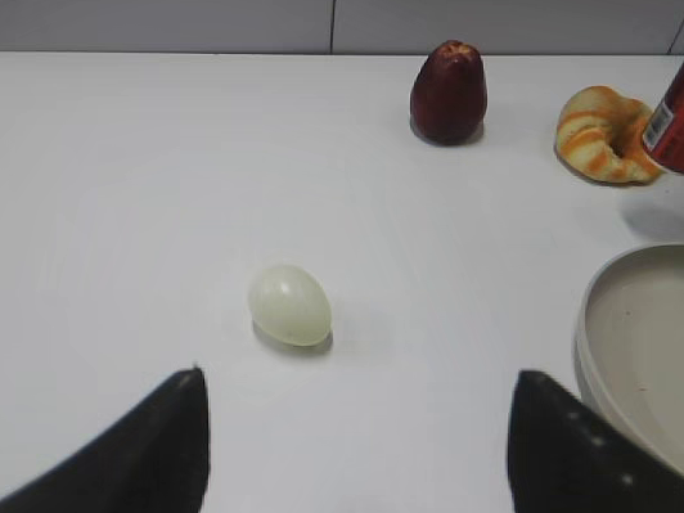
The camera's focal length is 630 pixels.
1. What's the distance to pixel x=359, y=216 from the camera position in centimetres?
48.2 cm
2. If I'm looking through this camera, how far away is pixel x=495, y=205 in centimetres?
50.1 cm
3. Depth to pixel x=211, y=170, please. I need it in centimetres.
51.0 cm
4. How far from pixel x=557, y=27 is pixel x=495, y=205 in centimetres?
29.1 cm
